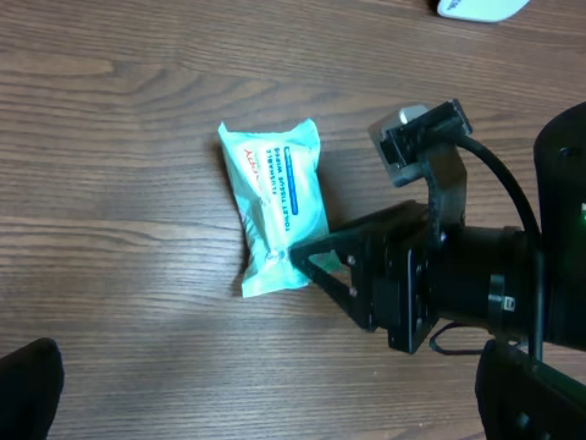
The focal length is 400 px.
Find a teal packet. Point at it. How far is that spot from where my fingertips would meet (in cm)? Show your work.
Where the fingertips would meet: pixel (259, 362), depth ≈ 9.5 cm
Teal packet: pixel (270, 158), depth ≈ 28.1 cm
Forward = object depth - fingertip depth = 28.1 - 9.5 = 18.6 cm
Right of the fingertips ≈ 0.6 cm
Down from the fingertips ≈ -7.8 cm
Straight-line distance = √(forward² + right² + down²) = √(18.6² + 0.6² + (-7.8)²) = 20.2 cm
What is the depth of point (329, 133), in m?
0.336
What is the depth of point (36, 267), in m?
0.270
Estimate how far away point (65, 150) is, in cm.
28.3
